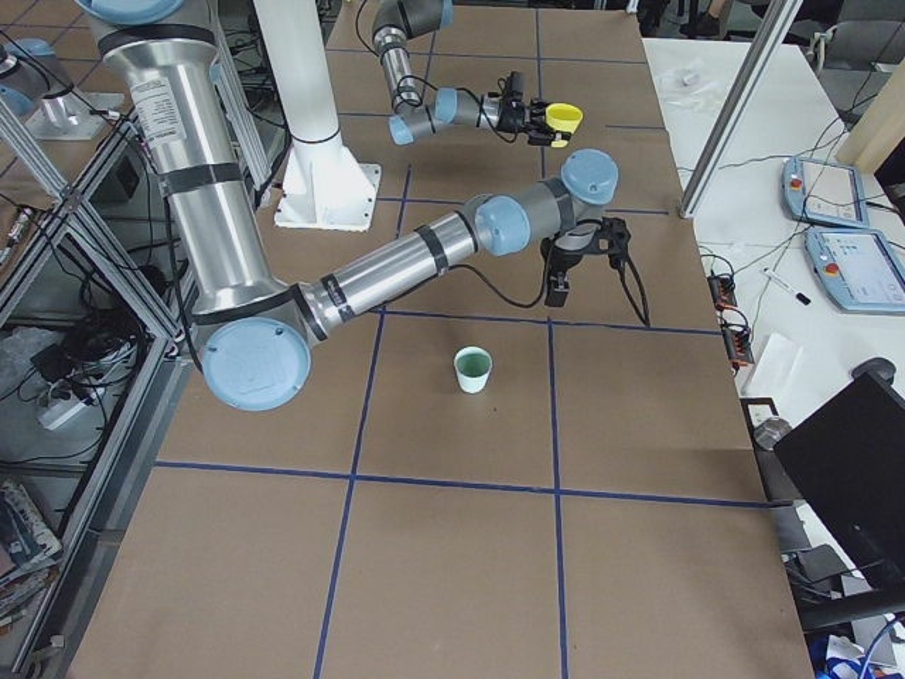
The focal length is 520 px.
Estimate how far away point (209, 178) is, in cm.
56.9
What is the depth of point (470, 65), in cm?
189.8
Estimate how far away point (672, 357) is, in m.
1.184
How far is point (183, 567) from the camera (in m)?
0.931
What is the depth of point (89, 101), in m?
1.754
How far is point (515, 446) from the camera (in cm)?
106.0
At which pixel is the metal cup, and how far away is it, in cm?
(771, 429), 109.8 cm
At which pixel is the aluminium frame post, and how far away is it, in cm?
(775, 23), 101.5 cm
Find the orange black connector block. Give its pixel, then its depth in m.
(736, 328), 1.295 m
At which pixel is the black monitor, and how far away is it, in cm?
(849, 454), 82.3 cm
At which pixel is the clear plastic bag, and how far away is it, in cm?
(685, 84), 196.0 cm
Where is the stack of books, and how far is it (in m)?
(28, 553), 1.507 m
